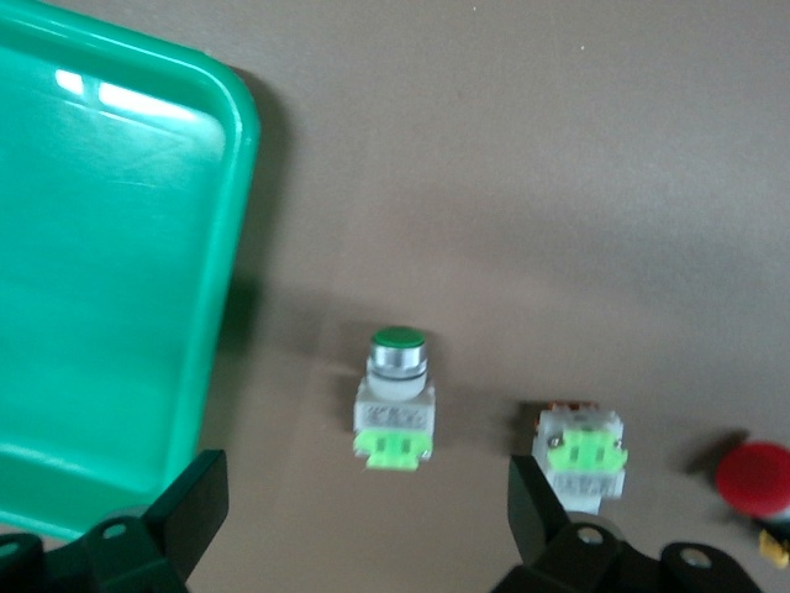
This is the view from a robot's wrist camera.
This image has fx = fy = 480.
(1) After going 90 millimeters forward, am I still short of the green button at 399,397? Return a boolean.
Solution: false
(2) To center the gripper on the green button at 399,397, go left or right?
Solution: right
